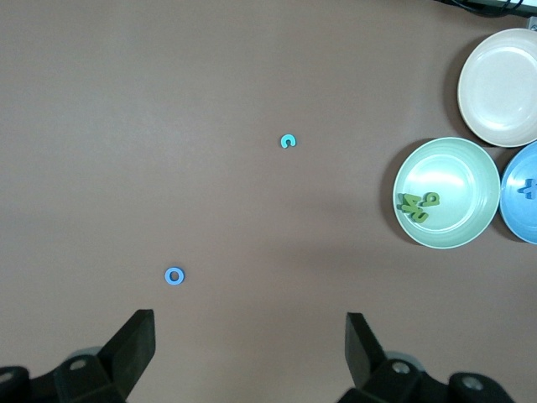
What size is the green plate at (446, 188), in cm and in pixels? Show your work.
Real span ≈ 19.6 cm
Opposite edges: (446, 138), (446, 248)
Apparent span = 248 − 138 = 110 px
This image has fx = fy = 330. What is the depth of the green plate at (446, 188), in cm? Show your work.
Distance from the camera = focal length × real span / apparent span = 330 × 19.6 / 110 = 58.8 cm
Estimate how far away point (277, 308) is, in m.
0.603
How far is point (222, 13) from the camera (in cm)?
53.6
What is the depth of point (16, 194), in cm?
54.9
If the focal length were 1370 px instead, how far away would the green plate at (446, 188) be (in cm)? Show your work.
Distance from the camera = focal length × real span / apparent span = 1370 × 19.6 / 110 = 244.1 cm
